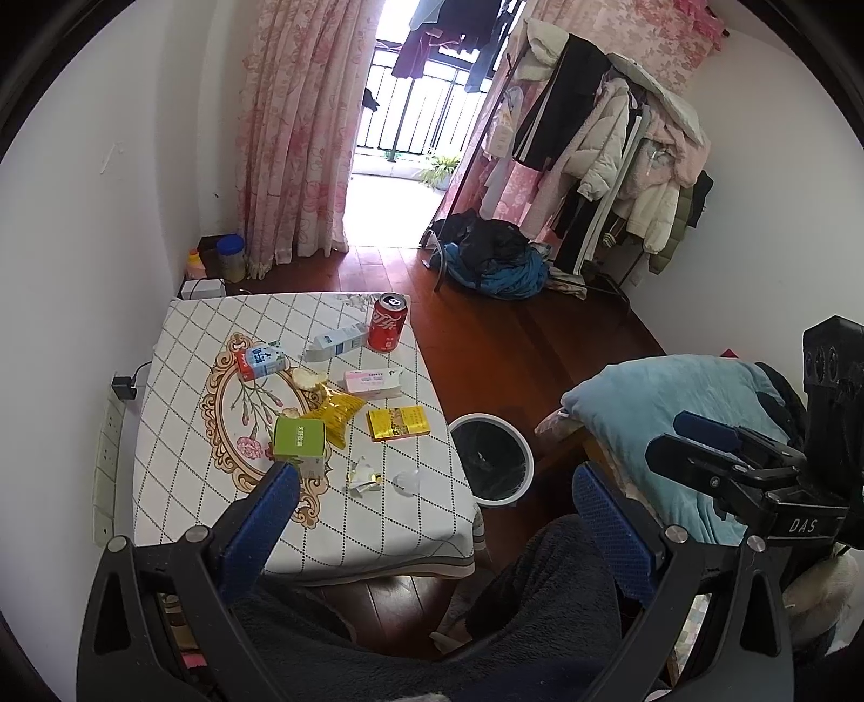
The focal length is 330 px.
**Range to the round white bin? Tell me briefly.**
Roughly 0.898m.

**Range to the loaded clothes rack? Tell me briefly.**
Roughly 1.031m.

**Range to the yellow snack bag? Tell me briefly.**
Roughly 0.492m.

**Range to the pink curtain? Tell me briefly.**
Roughly 0.925m.

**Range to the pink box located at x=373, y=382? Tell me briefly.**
Roughly 0.563m.

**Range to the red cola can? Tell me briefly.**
Roughly 0.596m.

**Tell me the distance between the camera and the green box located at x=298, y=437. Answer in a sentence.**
That's 0.405m.

